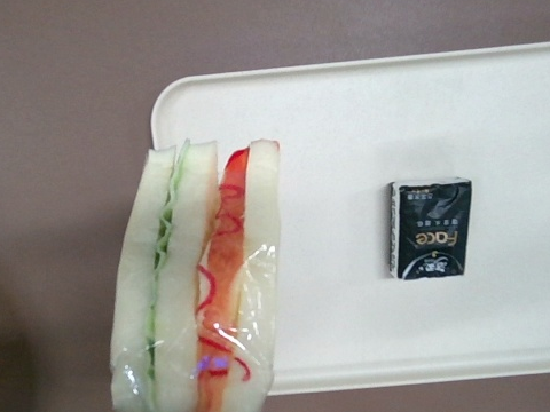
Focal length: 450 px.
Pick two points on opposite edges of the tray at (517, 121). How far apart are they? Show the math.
Physical span ~ 27.2 cm
Opposite edges: (378, 60), (409, 383)
Span in pixels = sqrt((409 - 378)**2 + (383 - 60)**2) = 324 px
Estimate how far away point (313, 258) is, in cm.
36.5
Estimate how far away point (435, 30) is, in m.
0.32
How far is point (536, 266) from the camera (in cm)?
36.5
